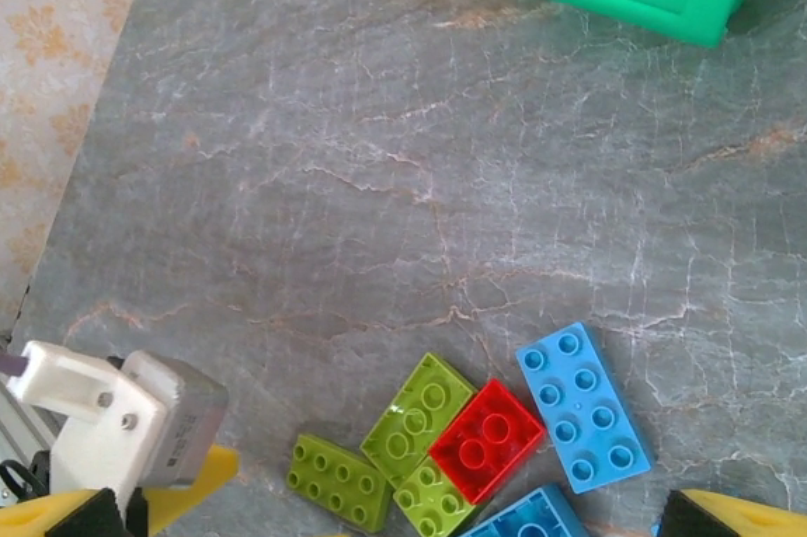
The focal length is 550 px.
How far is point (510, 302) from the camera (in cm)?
26.7
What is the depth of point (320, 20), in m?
0.367
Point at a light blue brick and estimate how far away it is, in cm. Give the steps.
Location: (601, 447)
Endpoints: (554, 334), (616, 479)
Size in the image = sqrt((616 - 554)^2 + (479 - 334)^2) = 158 px
Real size: about 6.2 cm
Depth = focal length * real size / size in the image = 550 * 6.2 / 158 = 21.6 cm
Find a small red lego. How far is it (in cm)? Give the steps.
Location: (496, 433)
Endpoints: (452, 480), (521, 404)
Size in the image = sqrt((521 - 452)^2 + (480 - 404)^2) = 103 px
Real size: about 4.6 cm
Depth = focal length * real size / size in the image = 550 * 4.6 / 103 = 24.6 cm
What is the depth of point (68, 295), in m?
0.502
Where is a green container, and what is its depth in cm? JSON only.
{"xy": [688, 9], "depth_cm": 20.4}
